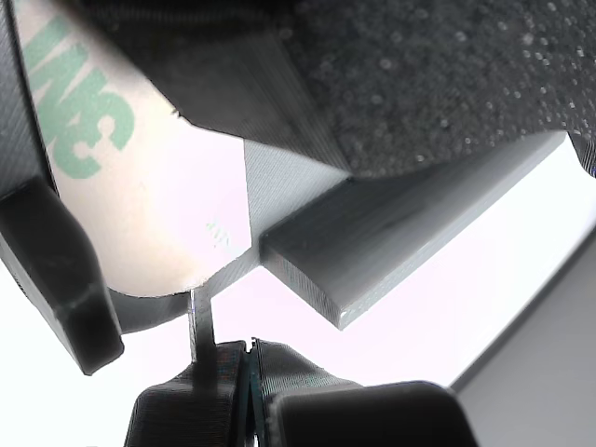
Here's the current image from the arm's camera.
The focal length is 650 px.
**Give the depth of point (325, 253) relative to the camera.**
0.117m

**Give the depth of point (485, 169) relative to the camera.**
0.137m

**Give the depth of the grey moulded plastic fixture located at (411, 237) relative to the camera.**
0.122m

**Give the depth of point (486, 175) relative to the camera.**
0.135m

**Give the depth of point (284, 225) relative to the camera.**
0.120m

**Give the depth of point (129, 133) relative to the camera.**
0.080m

